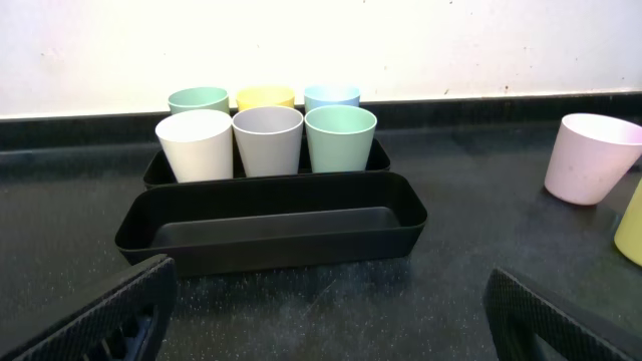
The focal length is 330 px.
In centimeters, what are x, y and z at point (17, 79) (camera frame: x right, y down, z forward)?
(-38.6, -13.3, 42.0)

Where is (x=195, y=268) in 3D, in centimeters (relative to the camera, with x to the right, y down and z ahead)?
(-9.6, 7.0, 26.2)

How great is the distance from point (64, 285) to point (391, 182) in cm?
30.6

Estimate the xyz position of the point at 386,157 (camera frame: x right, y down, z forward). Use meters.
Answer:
(0.082, -0.026, 0.365)

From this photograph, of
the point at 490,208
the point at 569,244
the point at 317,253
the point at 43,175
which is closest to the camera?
the point at 317,253

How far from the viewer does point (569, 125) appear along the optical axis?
0.339m

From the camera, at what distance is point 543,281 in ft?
0.899

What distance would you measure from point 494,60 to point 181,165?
0.468 meters

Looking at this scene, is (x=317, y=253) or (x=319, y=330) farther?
(x=317, y=253)

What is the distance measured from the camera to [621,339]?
60 millimetres

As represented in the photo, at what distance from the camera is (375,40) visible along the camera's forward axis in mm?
448

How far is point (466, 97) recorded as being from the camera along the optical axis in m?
0.511

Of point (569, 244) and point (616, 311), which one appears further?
point (569, 244)

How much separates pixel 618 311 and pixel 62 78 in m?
0.639

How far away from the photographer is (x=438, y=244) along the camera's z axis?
1.018ft

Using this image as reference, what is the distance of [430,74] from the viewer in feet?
1.592

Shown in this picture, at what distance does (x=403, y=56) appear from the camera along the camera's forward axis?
465 mm

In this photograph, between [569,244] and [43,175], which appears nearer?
[569,244]

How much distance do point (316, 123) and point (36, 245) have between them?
11.87 inches

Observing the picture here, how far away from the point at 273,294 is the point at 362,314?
0.238 ft

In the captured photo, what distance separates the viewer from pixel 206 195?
31.7 cm

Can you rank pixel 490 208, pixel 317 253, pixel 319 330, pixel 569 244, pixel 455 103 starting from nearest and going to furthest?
1. pixel 319 330
2. pixel 317 253
3. pixel 569 244
4. pixel 490 208
5. pixel 455 103

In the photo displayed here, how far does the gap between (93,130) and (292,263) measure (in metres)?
0.374
